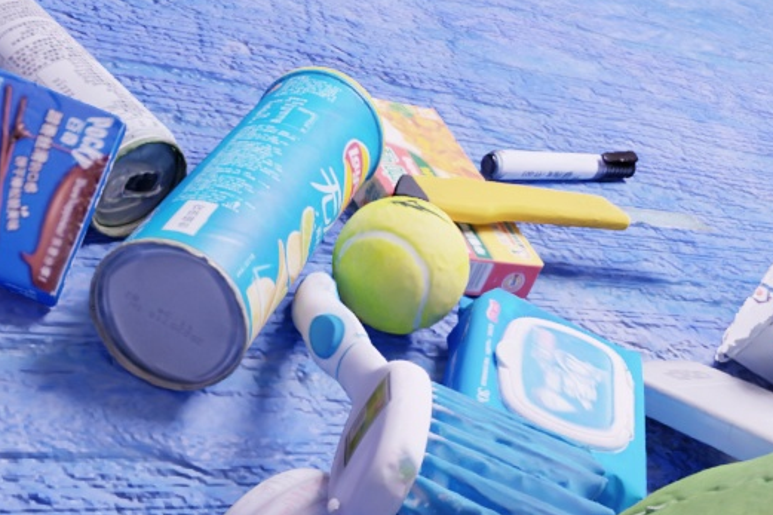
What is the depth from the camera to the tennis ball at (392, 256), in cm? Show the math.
Opposite edges: (401, 194), (401, 335)
Actual size across the view ≈ 6.7 cm
Size in pixels = 335 − 194 = 141 px
Focal length ≈ 1360 px
Depth = focal length × actual size / size in pixels = 1360 × 6.7 / 141 = 64.6 cm
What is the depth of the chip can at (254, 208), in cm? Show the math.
Opposite edges: (340, 73), (130, 373)
Actual size across the view ≈ 17.0 cm
Size in pixels = √((340 − 130)² + (373 − 73)²) = 366 px
Depth = focal length × actual size / size in pixels = 1360 × 17.0 / 366 = 63.2 cm
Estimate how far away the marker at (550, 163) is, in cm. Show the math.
Opposite edges: (479, 165), (635, 165)
Actual size across the view ≈ 9.9 cm
Size in pixels = 635 − 479 = 156 px
Depth = focal length × actual size / size in pixels = 1360 × 9.9 / 156 = 86.3 cm
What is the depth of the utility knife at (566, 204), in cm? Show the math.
Opposite edges: (393, 190), (706, 229)
Actual size across the view ≈ 17.4 cm
Size in pixels = √((706 − 393)² + (229 − 190)²) = 315 px
Depth = focal length × actual size / size in pixels = 1360 × 17.4 / 315 = 75.1 cm
